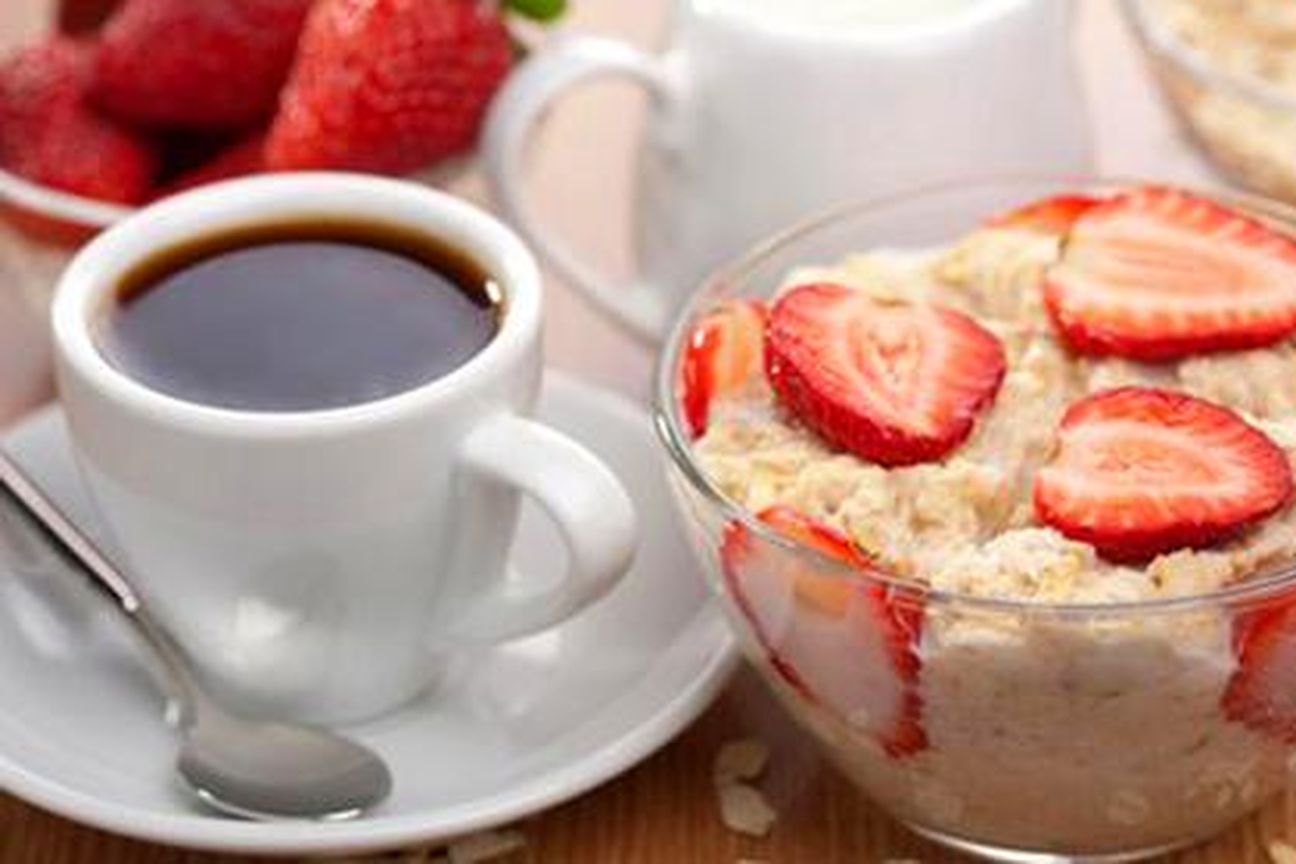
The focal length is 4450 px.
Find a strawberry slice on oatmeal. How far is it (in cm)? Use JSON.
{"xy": [831, 626], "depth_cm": 61.7}
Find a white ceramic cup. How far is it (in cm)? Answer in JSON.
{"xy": [340, 486], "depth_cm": 63.7}
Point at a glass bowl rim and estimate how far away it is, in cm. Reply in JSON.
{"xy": [1132, 607], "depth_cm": 59.5}
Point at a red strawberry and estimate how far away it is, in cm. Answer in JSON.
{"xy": [1179, 278], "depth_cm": 66.1}
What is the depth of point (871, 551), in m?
0.617
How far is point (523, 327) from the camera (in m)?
0.656
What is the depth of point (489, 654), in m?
0.689
